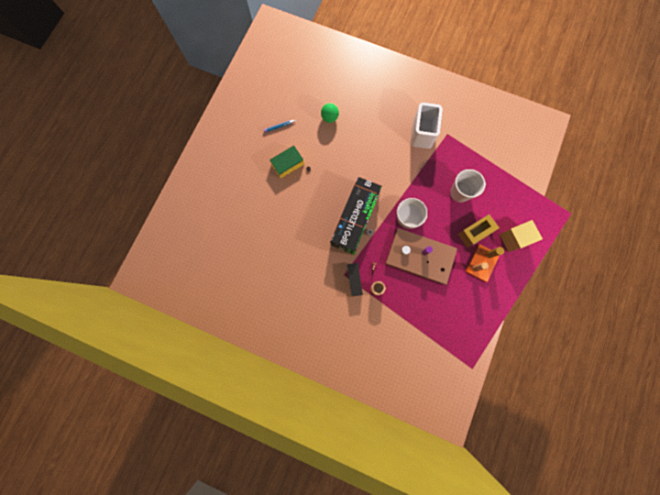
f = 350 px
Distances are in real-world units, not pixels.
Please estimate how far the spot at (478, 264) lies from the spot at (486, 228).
5 inches
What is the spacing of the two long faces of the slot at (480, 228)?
1 inch
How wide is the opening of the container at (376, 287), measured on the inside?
1 inch
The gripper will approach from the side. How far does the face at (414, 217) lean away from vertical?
90°
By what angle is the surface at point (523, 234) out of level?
0°
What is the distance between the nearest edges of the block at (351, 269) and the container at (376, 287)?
1 inch
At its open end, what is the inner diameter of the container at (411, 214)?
3 inches
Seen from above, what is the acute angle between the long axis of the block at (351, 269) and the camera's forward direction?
6°
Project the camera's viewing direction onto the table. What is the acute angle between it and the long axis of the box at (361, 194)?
25°
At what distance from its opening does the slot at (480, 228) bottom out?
1 inch
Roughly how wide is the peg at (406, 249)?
1 inch
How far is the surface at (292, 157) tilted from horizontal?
0°
